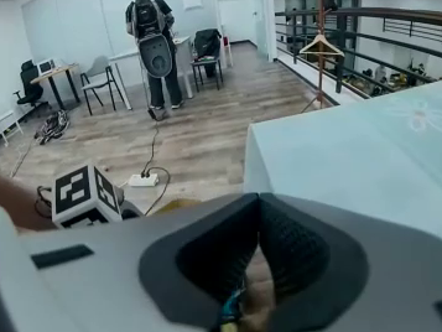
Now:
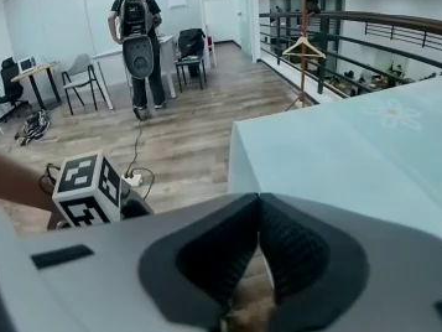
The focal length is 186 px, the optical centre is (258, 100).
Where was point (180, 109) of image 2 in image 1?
[196, 109]
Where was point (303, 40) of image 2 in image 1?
[321, 38]
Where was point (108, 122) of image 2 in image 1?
[126, 121]
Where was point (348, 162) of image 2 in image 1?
[372, 169]
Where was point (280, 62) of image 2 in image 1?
[297, 61]
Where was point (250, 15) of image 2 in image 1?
[266, 14]
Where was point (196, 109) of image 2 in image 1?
[212, 109]
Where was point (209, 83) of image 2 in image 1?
[226, 83]
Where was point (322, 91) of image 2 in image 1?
[340, 90]
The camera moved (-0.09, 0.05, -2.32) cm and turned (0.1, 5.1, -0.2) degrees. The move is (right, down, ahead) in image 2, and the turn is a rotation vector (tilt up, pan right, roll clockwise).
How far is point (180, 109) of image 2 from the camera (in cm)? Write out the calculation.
In image 1: (196, 109)
Lens distortion: small
Without the rotation = (196, 109) rotated by (-0.1, -5.1, 0.2) degrees = (177, 109)
Shift in x = 177 - 180 = -3 px, too small to triangulate
Depth by eye ≈ 212.0 cm
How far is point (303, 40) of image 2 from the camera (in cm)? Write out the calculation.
In image 1: (321, 38)
Lens distortion: small
Without the rotation = (321, 38) rotated by (-0.1, -5.1, 0.2) degrees = (303, 40)
Shift in x = 303 - 303 = 0 px, too small to triangulate
Depth by eye ≈ 150.6 cm
